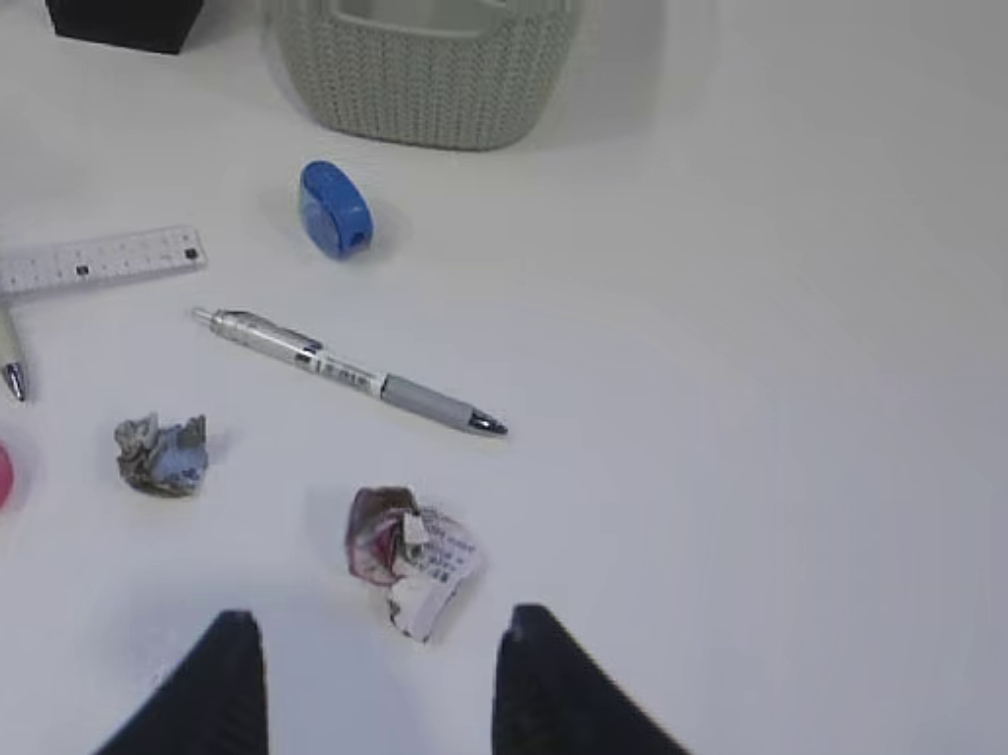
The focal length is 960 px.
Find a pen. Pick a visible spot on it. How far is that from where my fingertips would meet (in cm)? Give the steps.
Where the fingertips would meet: at (375, 634), depth ≈ 12.1 cm
Pen: at (244, 328), depth ≈ 42.3 cm
Ahead = object depth - fingertip depth = 42.3 - 12.1 = 30.2 cm
Right of the fingertips ≈ -6.1 cm
Down from the fingertips ≈ -7.2 cm
Total distance = sqrt(ahead^2 + right^2 + down^2) = sqrt(30.2^2 + (-6.1)^2 + (-7.2)^2) = 31.6 cm
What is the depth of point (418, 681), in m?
0.354
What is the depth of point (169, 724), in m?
0.088
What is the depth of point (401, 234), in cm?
46.4
